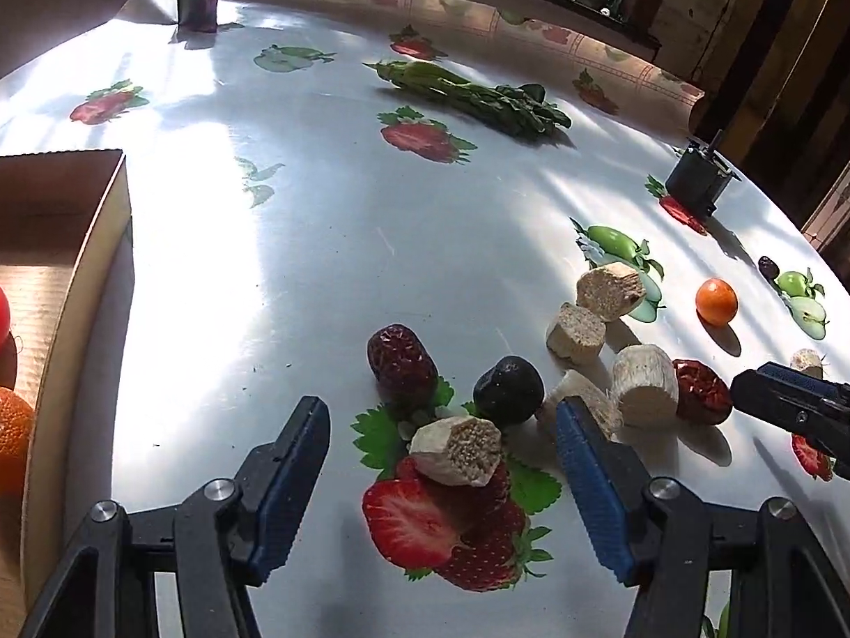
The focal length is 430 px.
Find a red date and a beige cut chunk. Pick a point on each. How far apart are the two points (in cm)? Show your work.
Red date: pixel (400, 361), depth ≈ 14.9 cm
Beige cut chunk: pixel (458, 450), depth ≈ 12.8 cm
Offset across the image ≈ 3.2 cm
Depth offset = 14.9 − 12.8 = 2.1 cm
Straight-line distance = √(offset across the image² + depth offset²) = √(3.2² + 2.1²) = 3.8 cm
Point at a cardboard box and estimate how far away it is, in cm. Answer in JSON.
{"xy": [96, 253], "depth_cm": 12.8}
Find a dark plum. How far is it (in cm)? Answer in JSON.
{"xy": [508, 389], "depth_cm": 15.3}
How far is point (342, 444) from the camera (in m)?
0.14
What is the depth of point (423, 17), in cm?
49.7
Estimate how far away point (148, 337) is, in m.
0.14
